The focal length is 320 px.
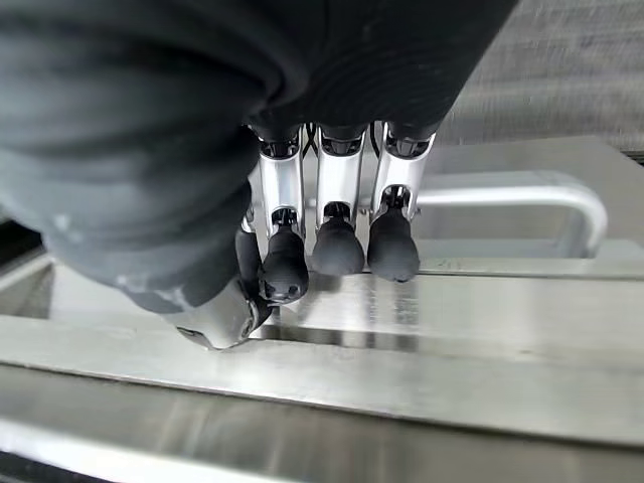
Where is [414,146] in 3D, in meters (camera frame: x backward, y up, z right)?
(-0.119, 0.042, 0.041)

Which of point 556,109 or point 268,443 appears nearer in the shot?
point 268,443

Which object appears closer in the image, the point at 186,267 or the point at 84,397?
the point at 186,267

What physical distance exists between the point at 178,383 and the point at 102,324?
5.7cm

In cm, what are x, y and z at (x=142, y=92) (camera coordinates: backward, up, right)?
(-4.2, 2.2, -2.1)

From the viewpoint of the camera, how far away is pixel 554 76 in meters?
0.482

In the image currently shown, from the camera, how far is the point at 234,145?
0.194 ft

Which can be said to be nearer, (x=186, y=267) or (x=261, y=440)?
(x=186, y=267)

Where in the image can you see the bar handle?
[543, 192]

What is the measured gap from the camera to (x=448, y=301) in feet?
0.418

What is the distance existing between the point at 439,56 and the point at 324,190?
0.078m

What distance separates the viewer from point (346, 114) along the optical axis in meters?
0.081

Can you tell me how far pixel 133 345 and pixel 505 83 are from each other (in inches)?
24.63

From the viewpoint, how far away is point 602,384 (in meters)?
0.097

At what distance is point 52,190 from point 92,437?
0.354ft

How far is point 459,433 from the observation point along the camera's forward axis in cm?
9.6

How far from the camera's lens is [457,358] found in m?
0.110

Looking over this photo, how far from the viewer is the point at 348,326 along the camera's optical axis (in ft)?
0.421
